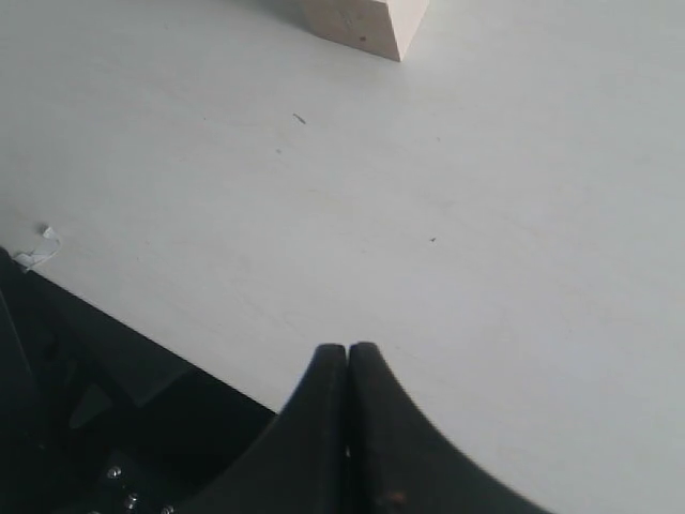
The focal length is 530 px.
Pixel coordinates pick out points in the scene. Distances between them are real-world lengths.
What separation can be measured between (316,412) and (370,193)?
332mm

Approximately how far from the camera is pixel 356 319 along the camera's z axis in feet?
1.297

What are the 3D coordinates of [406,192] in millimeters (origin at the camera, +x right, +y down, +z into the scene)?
(50, -35, 404)

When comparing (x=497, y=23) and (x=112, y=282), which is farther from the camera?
(x=112, y=282)

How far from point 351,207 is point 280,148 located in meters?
0.081

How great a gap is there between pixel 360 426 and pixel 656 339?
1.073ft

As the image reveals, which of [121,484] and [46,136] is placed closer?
[121,484]

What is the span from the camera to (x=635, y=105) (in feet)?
1.229

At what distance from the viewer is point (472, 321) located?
0.375 meters

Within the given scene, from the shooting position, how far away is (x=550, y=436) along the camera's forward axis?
35.0cm

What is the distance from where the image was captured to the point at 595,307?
14.07 inches

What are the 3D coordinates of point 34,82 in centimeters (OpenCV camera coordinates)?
(-29.6, -14.9, 51.4)

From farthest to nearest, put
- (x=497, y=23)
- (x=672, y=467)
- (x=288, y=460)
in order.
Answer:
1. (x=497, y=23)
2. (x=672, y=467)
3. (x=288, y=460)

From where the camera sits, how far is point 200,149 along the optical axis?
45.6cm

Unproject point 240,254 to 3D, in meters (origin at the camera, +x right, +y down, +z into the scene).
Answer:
(-0.082, 0.013, 0.429)

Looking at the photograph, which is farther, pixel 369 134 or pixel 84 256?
pixel 84 256

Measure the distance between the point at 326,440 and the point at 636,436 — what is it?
1.100ft

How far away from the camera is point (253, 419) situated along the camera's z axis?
16.10 inches

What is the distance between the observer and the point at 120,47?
19.58 inches

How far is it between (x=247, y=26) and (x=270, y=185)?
149 mm

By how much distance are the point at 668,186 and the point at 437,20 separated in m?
0.210

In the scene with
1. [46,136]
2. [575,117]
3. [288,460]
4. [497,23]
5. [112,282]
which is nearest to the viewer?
[288,460]

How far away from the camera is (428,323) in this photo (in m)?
0.382
